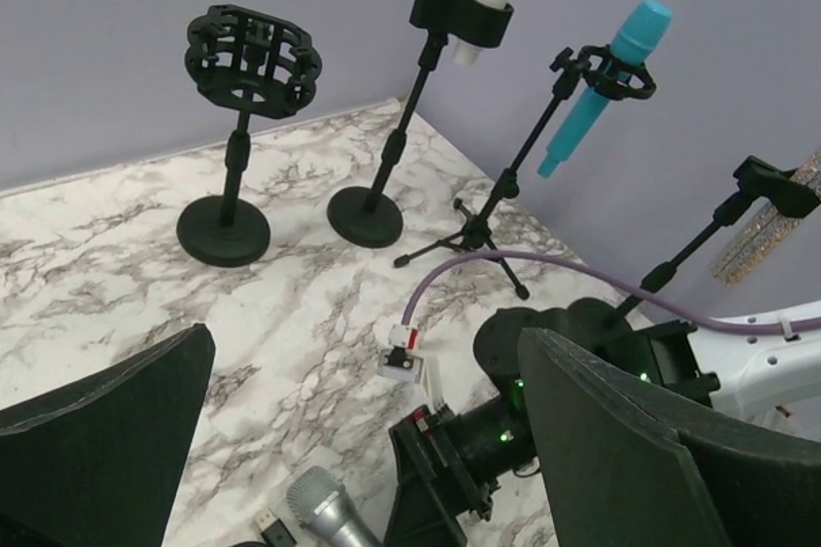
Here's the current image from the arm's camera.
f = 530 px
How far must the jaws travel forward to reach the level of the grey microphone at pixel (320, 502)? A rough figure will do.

Roughly 6 cm.

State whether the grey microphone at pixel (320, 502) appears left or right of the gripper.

Left.

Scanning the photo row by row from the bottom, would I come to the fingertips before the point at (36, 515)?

No.

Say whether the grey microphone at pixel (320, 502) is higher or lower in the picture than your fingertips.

Lower.

